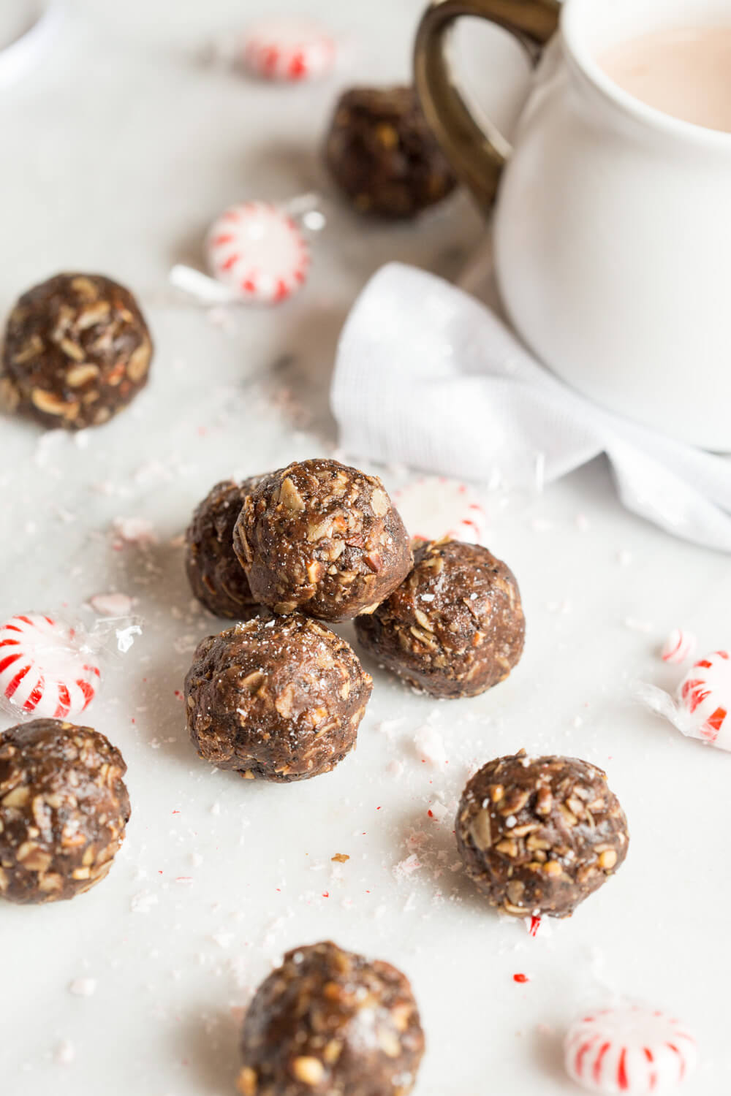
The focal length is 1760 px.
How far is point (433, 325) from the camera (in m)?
0.389
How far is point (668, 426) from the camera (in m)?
0.356
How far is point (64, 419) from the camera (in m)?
0.371
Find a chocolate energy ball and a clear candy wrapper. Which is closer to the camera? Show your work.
Chocolate energy ball: pixel (275, 698), depth ≈ 30.6 cm
Clear candy wrapper: pixel (254, 253), depth ≈ 40.8 cm
Depths: 30.6 < 40.8
Closer: chocolate energy ball
